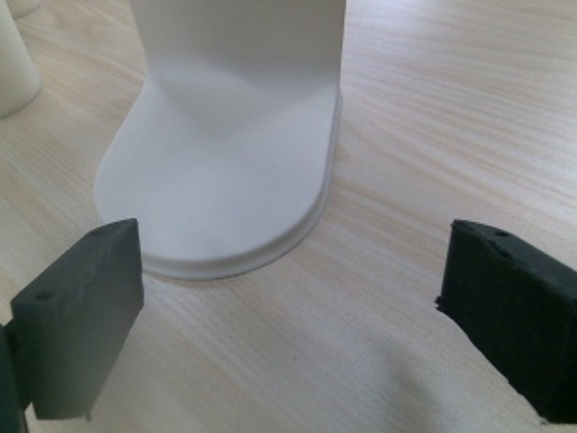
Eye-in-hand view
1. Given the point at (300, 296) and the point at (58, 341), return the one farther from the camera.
the point at (300, 296)
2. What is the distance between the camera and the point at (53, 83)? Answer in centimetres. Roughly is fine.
23 centimetres
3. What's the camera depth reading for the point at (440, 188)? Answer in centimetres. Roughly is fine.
17 centimetres
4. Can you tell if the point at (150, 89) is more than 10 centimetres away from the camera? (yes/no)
yes
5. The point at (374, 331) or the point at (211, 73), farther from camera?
the point at (211, 73)
